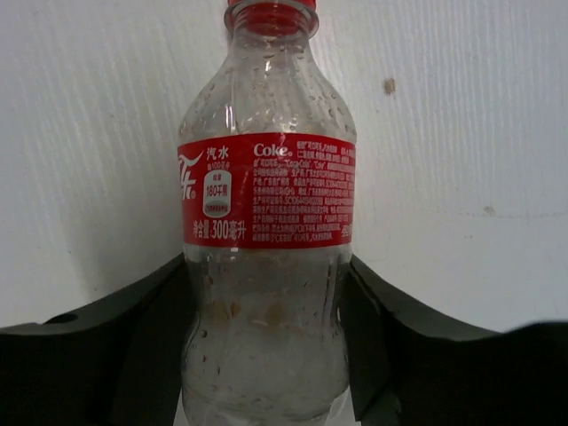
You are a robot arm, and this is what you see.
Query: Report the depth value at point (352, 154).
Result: About 4.5 inches from the camera.
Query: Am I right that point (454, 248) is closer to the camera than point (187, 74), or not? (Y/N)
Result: N
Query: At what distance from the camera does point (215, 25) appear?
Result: Looks like 5.3 inches.
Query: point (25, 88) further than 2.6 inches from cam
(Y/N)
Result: Y
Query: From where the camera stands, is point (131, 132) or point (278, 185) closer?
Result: Point (278, 185) is closer.
